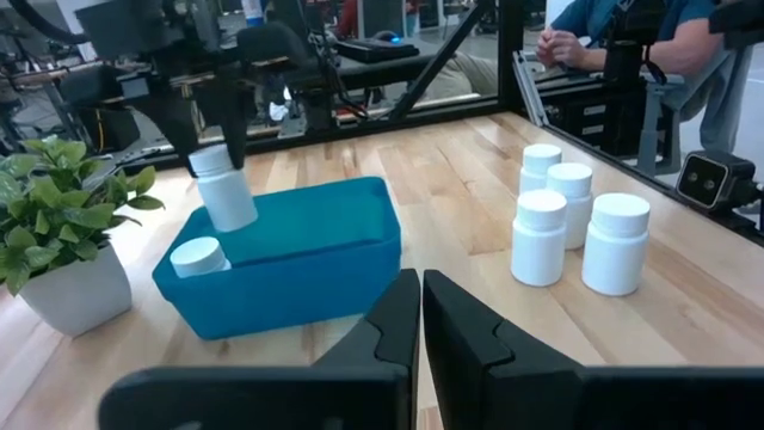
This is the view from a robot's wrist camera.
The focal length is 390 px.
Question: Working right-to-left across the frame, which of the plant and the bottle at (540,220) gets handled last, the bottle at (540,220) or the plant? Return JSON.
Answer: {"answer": "the plant"}

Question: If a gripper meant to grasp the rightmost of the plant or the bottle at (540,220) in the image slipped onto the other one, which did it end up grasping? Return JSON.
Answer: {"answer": "the plant"}

